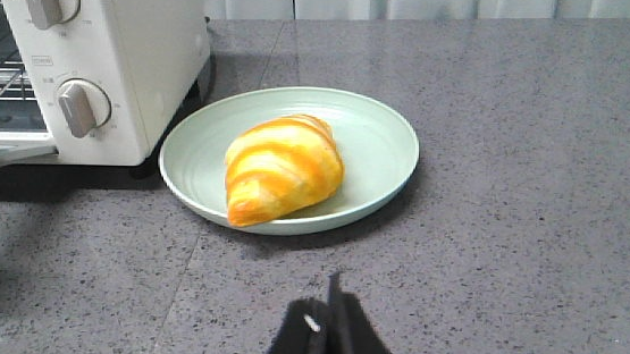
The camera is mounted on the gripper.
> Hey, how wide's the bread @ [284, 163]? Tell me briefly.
The real-world width of the bread @ [284, 163] is close to 3.1 inches.
